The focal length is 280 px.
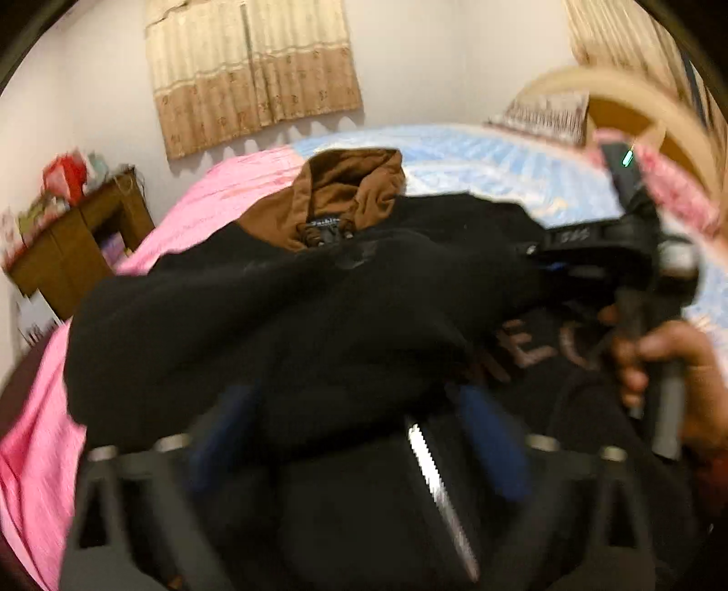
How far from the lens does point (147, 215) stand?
158.5cm

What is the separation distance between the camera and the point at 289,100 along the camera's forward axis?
148.3cm

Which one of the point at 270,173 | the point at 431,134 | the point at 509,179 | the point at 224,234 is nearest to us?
the point at 224,234

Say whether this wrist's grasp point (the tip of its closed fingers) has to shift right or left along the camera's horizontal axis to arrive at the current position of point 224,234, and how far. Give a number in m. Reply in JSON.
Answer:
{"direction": "left", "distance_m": 0.178}

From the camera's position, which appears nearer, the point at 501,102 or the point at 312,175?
the point at 312,175

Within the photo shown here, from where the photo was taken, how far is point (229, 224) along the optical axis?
13.58 inches

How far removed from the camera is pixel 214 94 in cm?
129.0

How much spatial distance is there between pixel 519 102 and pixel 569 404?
1795 mm

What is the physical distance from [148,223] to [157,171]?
16.32 inches

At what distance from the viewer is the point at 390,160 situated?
0.479m

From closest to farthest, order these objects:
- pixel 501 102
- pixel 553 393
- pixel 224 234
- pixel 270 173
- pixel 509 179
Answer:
pixel 553 393 → pixel 224 234 → pixel 509 179 → pixel 270 173 → pixel 501 102

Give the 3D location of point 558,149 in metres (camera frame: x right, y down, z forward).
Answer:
(0.904, -0.724, 0.846)

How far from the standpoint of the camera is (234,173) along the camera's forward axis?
0.796 meters

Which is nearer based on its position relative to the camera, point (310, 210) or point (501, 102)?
point (310, 210)

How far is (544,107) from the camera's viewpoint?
0.934 m

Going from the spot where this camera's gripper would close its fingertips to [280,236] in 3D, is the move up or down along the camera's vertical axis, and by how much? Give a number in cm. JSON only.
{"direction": "up", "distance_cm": 13.2}

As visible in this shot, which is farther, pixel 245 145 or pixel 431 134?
pixel 245 145

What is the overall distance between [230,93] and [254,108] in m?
0.230

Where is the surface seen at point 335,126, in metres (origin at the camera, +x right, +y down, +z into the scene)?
(-0.171, -1.369, 1.737)

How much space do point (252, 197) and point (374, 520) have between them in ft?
1.977

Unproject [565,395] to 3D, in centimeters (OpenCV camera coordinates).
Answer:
(13.9, 5.7, 14.1)

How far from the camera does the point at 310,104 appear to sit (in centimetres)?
154.9

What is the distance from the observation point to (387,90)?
1.609 m

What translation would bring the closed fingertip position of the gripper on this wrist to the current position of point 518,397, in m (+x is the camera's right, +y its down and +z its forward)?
(0.103, 0.021, 0.020)

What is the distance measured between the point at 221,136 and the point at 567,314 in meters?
2.142

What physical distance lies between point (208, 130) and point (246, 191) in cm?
151.9

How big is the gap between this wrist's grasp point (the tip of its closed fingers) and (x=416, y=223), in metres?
0.249
